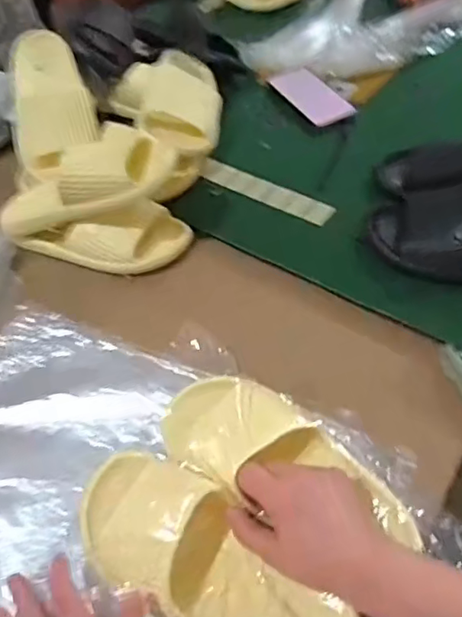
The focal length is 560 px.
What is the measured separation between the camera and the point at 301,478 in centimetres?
43.4

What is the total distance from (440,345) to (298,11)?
0.778 meters

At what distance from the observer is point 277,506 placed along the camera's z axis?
427mm

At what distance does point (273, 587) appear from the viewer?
0.447 meters

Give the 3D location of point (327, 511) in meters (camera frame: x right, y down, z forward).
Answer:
(0.073, 0.152, 0.423)

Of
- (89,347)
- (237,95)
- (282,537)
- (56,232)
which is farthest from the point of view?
(237,95)

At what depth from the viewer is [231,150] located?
2.603ft

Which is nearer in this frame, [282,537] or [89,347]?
[282,537]

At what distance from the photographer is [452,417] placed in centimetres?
52.9

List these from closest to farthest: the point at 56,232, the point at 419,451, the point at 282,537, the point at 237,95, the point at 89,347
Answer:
1. the point at 282,537
2. the point at 419,451
3. the point at 89,347
4. the point at 56,232
5. the point at 237,95

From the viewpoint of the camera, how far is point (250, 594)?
0.444 m

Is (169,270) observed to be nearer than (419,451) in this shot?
No

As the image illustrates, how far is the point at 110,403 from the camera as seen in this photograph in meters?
0.578

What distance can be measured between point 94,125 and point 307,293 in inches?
14.90

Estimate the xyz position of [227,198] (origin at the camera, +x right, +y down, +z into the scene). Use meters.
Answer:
(-0.004, -0.149, 0.756)

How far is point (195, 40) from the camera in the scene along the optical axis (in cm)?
85.3

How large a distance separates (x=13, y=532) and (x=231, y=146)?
21.45 inches

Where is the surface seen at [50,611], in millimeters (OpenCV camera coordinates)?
(-133, 223, 434)

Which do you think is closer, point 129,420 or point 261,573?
point 261,573

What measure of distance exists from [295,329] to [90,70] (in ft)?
1.718

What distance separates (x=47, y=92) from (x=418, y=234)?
527mm

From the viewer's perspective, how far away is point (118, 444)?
0.554 meters

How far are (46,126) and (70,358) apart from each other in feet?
1.109
